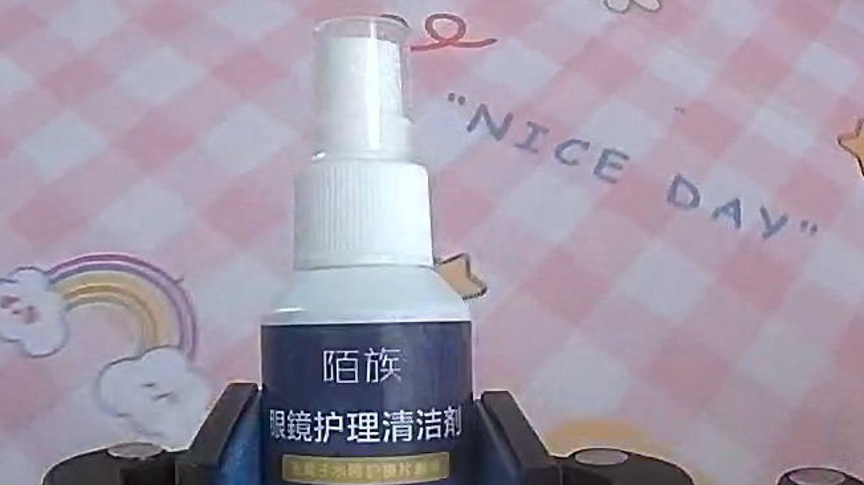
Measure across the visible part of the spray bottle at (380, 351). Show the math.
Physical size ≈ 2.7 cm
Opposite edges: (260, 355), (472, 349)
Size in pixels = sqrt((472 - 260)^2 + (355 - 349)^2) = 212 px
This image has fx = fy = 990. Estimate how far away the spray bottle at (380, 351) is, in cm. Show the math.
Depth = focal length * physical size / size in pixels = 990 * 2.7 / 212 = 12.6 cm
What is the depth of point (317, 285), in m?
0.126
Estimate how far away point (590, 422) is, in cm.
30.7
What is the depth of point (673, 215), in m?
0.362
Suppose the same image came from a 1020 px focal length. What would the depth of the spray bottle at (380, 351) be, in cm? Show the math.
Depth = focal length * physical size / size in pixels = 1020 * 2.7 / 212 = 13.0 cm
